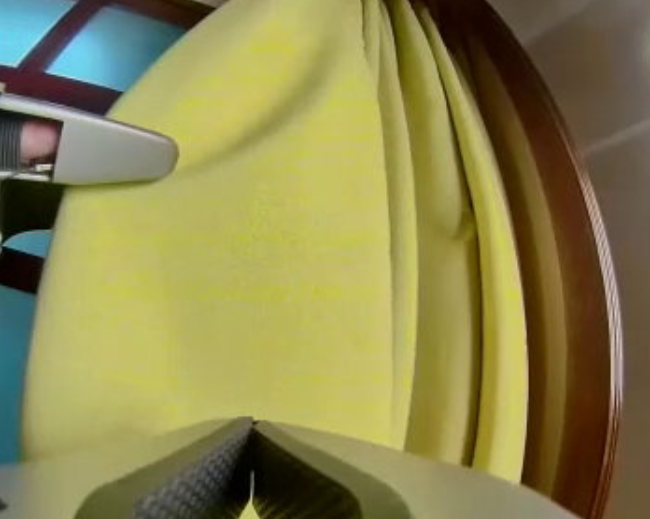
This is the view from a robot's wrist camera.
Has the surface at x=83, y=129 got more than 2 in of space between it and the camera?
Yes

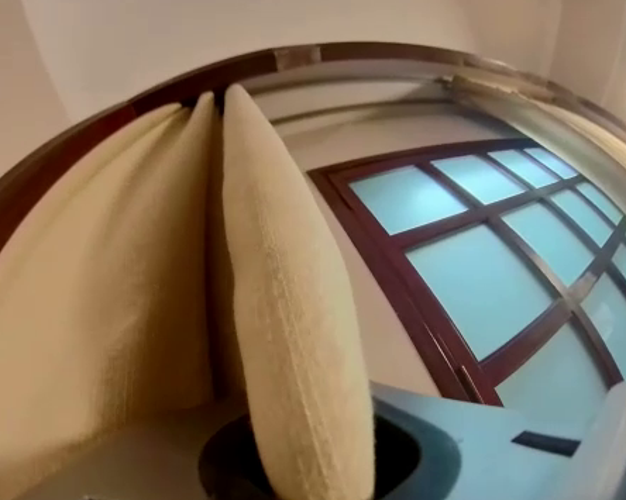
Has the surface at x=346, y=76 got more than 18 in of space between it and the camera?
Yes

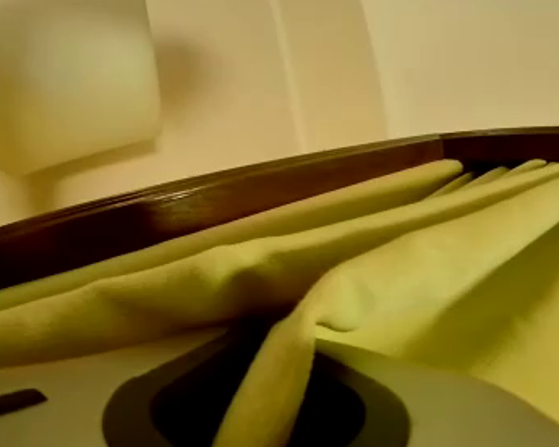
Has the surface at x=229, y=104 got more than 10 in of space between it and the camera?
Yes

